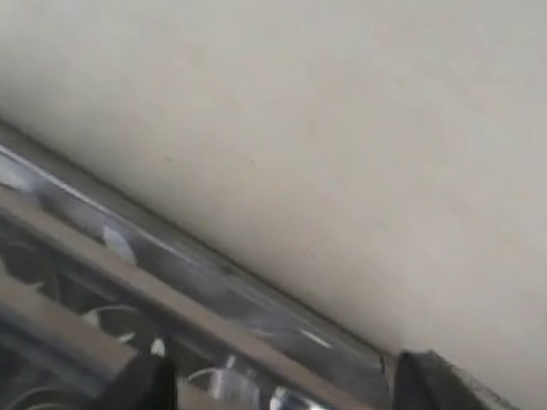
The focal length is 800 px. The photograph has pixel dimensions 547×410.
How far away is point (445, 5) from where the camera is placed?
202 mm

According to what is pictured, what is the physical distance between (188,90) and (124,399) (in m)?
0.124

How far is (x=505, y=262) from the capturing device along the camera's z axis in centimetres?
21.3

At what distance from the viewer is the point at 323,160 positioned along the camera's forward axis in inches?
8.31

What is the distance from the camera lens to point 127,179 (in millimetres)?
216

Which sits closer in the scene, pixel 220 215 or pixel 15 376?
pixel 15 376

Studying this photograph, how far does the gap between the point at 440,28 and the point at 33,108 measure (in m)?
0.108

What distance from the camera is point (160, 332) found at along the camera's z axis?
167 mm

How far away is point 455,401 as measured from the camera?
0.328 ft

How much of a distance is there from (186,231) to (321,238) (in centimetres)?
3.7

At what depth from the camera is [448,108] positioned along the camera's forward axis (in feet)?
0.677

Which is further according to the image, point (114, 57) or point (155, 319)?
point (114, 57)

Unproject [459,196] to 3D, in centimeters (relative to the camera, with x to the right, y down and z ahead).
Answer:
(4.9, -0.2, 21.0)

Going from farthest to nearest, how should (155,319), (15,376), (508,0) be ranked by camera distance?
1. (508,0)
2. (155,319)
3. (15,376)

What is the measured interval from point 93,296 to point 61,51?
7.8cm

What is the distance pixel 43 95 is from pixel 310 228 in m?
0.079

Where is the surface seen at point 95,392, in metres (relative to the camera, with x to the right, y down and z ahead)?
(-0.029, 0.031, 0.132)

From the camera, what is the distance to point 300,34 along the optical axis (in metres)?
0.205

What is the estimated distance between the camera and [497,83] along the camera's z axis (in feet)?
0.670

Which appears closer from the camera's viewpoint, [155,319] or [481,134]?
[155,319]

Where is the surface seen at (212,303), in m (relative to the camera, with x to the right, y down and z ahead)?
(-0.016, 0.026, 0.210)

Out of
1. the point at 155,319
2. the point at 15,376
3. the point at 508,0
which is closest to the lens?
the point at 15,376
